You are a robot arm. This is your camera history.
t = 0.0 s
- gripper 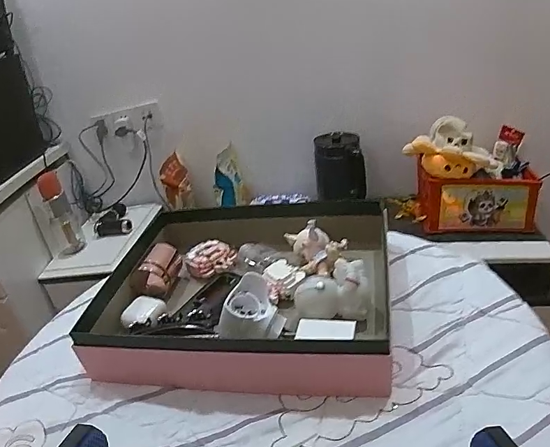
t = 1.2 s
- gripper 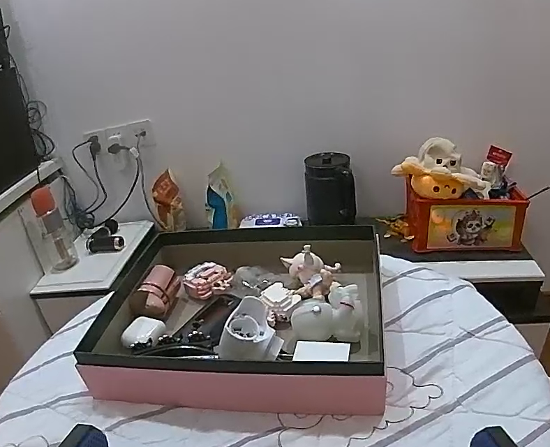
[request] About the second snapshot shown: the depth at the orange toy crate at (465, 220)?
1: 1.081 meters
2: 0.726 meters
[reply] 1
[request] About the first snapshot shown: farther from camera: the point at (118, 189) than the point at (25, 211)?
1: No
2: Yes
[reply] 2
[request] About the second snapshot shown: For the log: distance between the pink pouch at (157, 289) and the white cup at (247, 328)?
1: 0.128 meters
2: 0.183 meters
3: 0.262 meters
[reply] 1
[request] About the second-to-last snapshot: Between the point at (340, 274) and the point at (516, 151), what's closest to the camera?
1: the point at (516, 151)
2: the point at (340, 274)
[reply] 2
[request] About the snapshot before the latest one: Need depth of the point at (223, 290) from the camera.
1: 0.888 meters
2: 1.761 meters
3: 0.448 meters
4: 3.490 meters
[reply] 3
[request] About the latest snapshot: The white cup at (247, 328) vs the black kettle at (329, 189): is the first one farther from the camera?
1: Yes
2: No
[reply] 2
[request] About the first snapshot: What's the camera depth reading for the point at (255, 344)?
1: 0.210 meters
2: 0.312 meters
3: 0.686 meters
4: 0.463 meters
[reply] 2
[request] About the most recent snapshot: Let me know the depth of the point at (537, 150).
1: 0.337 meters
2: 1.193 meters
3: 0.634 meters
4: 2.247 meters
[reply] 2
